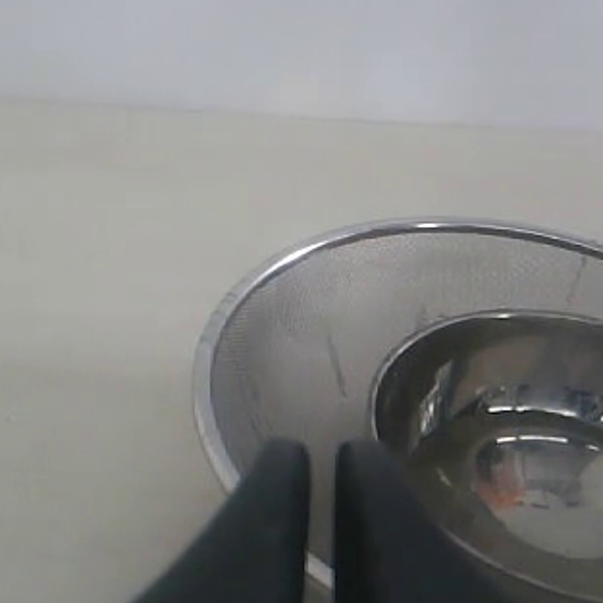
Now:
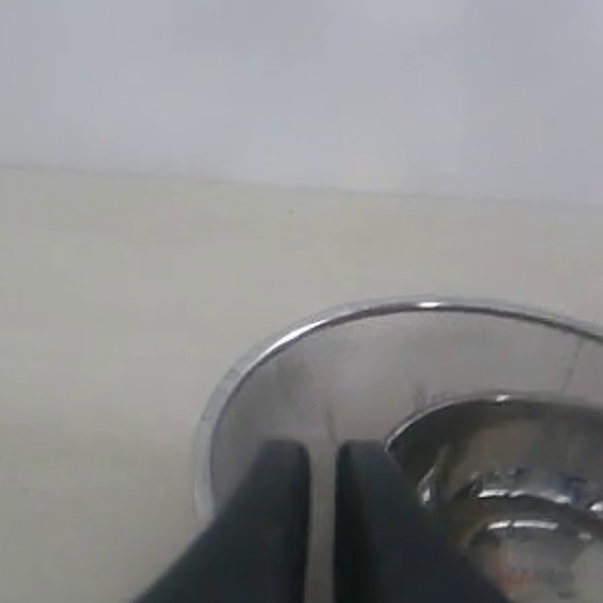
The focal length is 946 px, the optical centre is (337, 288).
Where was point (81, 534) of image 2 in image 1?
[84, 463]
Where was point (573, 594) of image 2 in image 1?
[582, 503]
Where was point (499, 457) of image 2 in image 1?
[503, 373]
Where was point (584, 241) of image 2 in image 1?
[585, 163]
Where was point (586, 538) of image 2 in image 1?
[594, 449]
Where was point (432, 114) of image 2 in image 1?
[427, 35]
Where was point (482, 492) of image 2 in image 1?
[487, 407]
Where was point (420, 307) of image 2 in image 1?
[420, 228]
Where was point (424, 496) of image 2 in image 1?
[428, 413]
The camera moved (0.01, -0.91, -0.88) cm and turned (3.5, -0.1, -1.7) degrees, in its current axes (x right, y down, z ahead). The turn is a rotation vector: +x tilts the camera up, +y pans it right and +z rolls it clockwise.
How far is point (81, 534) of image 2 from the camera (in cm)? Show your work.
Same point in image 1: (84, 463)
Lens distortion: small
Corrected for the turn = (84, 463) rotated by (-3.5, 0.1, 1.7) degrees = (76, 516)
Disparity in y = 516 − 534 = -18 px
Pixels from centre = 516 − 288 = 228 px
Depth = (focal length × move down − pixels from centre × move ahead) / disparity = (946 × (-0.91) − 228 × (-0.88)) / (-18) = (-860.86 − (-200.64)) / (-18) = -660.22 / (-18) = 36.7 cm
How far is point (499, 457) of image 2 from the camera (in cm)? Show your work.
Same point in image 1: (503, 373)
Lens distortion: small
Corrected for the turn = (503, 373) rotated by (-3.5, 0.1, 1.7) degrees = (502, 437)
Disparity in y = 437 − 457 = -20 px
Pixels from centre = 437 − 288 = 149 px
Depth = (focal length × move down − pixels from centre × move ahead) / disparity = (946 × (-0.91) − 149 × (-0.88)) / (-20) = (-860.86 − (-131.12)) / (-20) = -729.74 / (-20) = 36.5 cm
